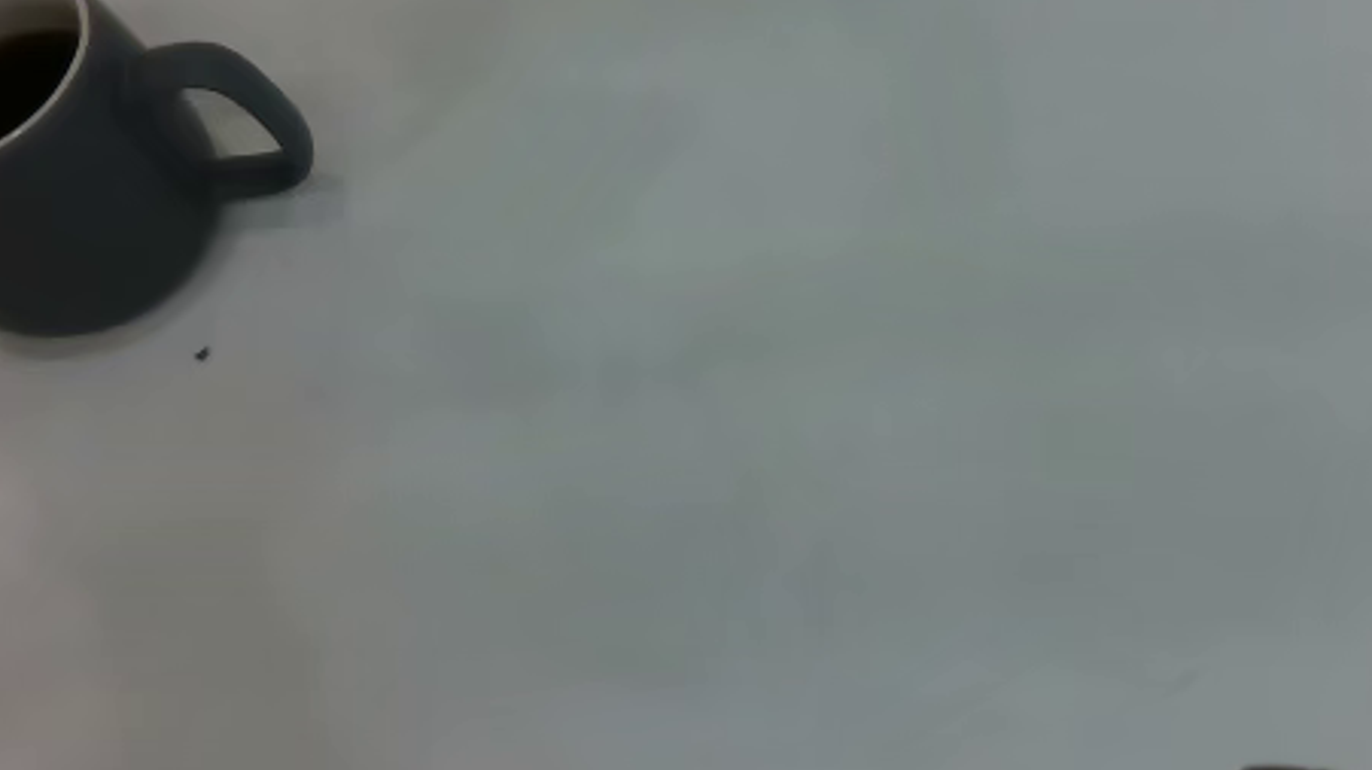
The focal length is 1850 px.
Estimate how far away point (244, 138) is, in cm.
58.9
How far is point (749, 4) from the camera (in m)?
0.607
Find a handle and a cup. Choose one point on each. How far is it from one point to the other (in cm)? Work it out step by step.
Handle: at (181, 68), depth ≈ 53.5 cm
Cup: at (71, 184), depth ≈ 51.6 cm
Offset across the image ≈ 4.2 cm
Depth offset = 53.5 − 51.6 = 1.9 cm
Total distance = √(offset across the image² + depth offset²) = √(4.2² + 1.9²) = 4.6 cm
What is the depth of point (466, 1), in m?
0.614
